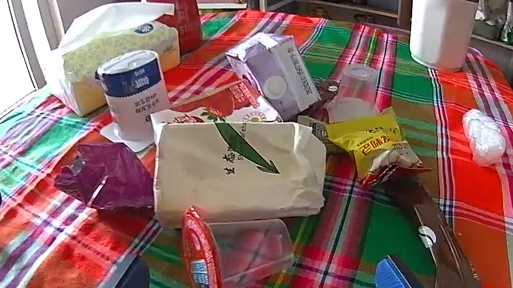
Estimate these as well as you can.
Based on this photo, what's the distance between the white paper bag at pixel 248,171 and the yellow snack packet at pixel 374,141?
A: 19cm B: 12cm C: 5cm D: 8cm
D
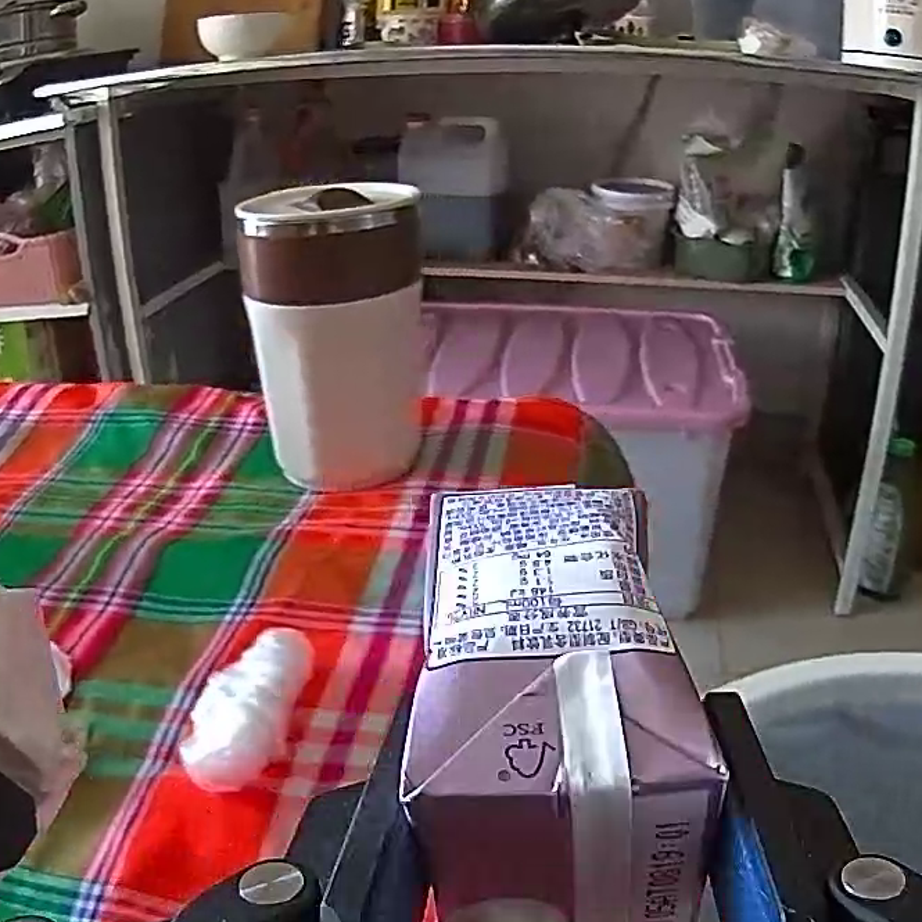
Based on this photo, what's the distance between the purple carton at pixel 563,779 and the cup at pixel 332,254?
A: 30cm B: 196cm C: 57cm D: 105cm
A
